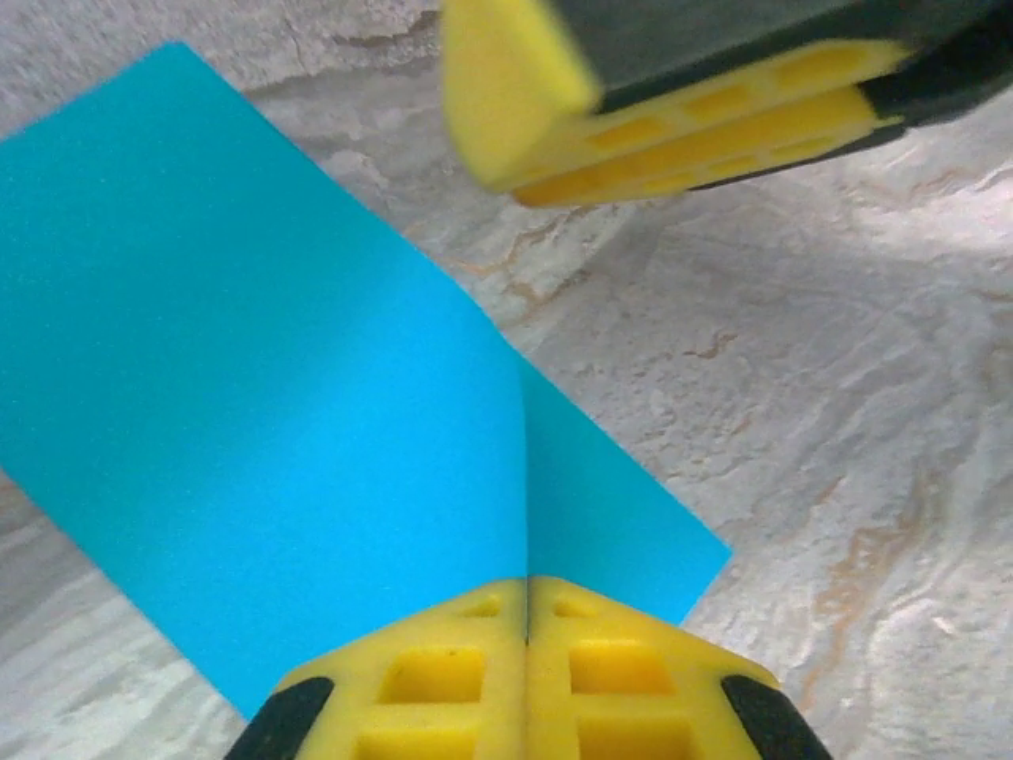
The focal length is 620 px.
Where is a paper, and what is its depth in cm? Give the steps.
Location: (261, 410)
Edges: (130, 597), (442, 276)
Size in pixels = sqrt((442 - 130)**2 + (597 - 276)**2) = 448 px
Actual size ~ 10.0 cm
Depth = focal length * actual size / size in pixels = 620 * 10.0 / 448 = 13.8 cm
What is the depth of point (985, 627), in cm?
15.8
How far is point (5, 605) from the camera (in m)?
0.127
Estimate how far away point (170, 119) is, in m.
0.157
